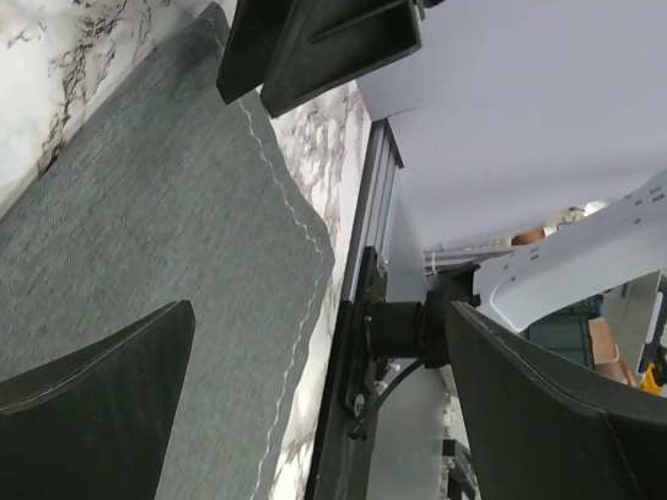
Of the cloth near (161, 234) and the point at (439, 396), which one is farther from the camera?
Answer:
I think the point at (439, 396).
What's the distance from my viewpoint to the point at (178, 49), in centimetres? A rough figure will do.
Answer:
Its depth is about 28 centimetres.
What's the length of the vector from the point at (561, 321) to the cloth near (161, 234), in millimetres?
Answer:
About 2647 millimetres, straight-line.
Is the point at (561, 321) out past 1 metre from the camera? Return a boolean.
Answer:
true
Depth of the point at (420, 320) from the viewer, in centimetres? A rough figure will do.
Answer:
It's about 50 centimetres away.
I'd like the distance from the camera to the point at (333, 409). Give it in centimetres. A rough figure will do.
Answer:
The depth is 45 centimetres.
